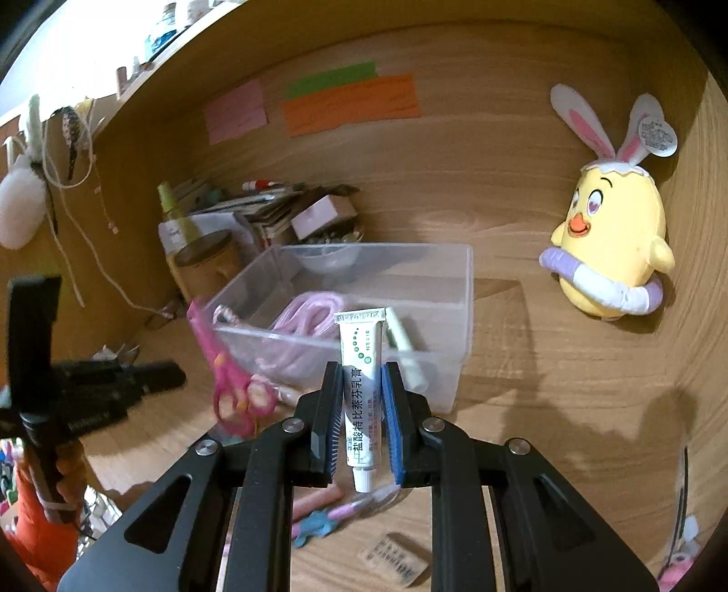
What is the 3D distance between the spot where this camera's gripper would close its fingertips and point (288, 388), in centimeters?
14.7

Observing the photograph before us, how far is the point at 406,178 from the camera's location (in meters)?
0.368

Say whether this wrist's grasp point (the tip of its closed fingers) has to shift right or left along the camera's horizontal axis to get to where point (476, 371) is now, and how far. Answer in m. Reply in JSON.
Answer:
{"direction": "right", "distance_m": 0.107}

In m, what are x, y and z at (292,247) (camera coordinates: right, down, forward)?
(-0.085, -0.070, 0.353)

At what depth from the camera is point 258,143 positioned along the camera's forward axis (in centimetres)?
40.2

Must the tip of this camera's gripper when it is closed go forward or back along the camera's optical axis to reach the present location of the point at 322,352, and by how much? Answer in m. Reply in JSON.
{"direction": "forward", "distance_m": 0.076}

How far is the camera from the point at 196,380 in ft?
0.945

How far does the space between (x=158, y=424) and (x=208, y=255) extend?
0.702 feet

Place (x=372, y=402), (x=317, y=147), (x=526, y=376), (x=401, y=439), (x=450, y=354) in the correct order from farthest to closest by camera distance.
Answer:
(x=317, y=147) → (x=526, y=376) → (x=450, y=354) → (x=372, y=402) → (x=401, y=439)

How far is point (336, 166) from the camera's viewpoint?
390 millimetres

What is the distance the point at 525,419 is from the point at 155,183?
65.3 cm

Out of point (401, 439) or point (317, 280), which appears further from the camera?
point (317, 280)

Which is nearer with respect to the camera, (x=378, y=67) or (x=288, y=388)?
(x=288, y=388)

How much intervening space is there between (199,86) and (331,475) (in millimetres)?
542

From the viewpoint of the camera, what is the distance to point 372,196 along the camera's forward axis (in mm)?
400

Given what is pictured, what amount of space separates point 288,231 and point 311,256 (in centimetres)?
7.7

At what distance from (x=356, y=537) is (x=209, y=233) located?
1.350 ft

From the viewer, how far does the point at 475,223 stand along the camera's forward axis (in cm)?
37.0

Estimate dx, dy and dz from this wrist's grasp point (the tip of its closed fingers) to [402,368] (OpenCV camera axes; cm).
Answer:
(2.9, 0.9, 5.8)

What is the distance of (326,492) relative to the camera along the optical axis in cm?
16.1

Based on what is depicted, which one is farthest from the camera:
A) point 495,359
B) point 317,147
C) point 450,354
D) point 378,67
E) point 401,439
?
point 317,147

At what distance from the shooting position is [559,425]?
6.64 inches

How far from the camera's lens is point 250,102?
35.6cm

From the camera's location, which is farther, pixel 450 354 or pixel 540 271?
pixel 540 271

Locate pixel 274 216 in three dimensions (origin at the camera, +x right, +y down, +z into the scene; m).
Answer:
(-0.118, -0.119, 0.368)

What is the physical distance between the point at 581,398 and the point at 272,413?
0.925 ft

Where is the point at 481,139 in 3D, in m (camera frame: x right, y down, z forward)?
(0.159, -0.210, 0.296)
